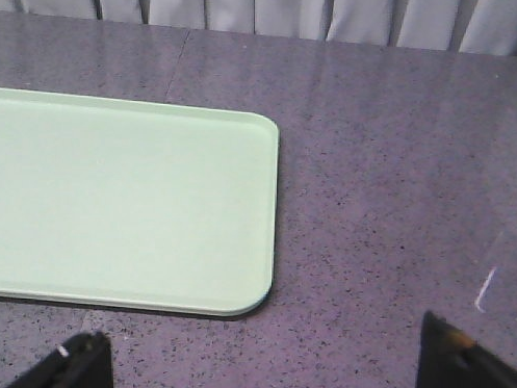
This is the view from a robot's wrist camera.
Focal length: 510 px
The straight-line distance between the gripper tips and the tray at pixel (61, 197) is 0.361m.
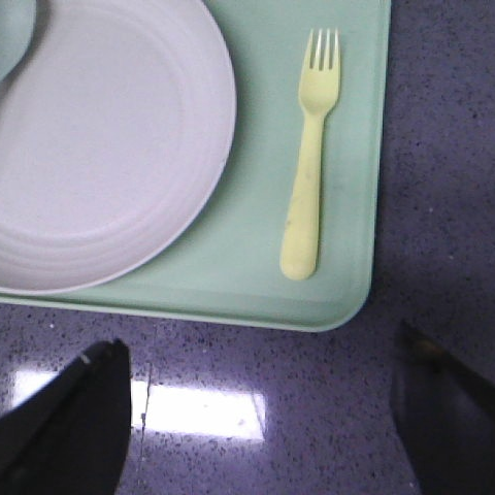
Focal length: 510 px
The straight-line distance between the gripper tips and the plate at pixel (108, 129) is 0.256m.
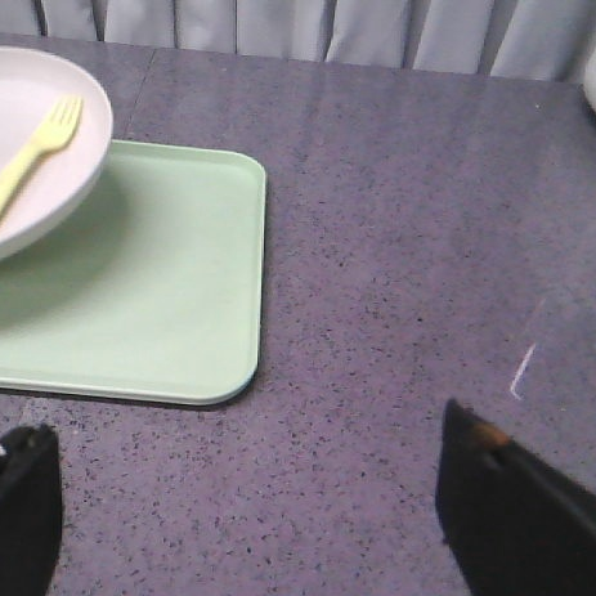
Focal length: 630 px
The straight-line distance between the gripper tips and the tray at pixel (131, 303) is 0.301m.
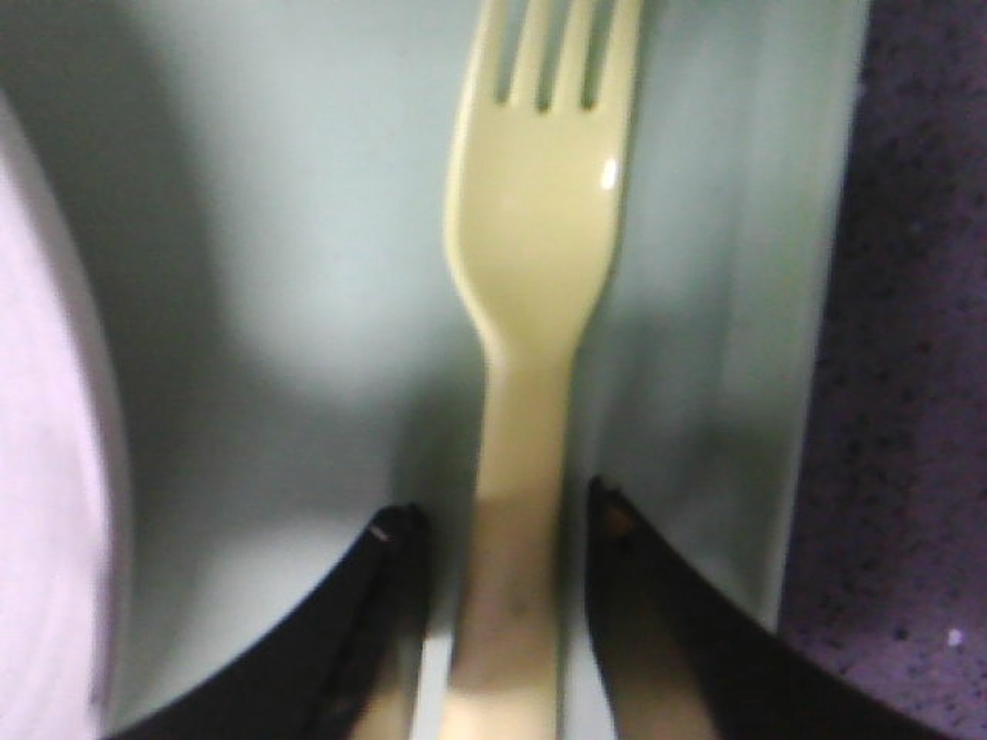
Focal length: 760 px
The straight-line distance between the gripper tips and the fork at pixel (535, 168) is 0.058m.
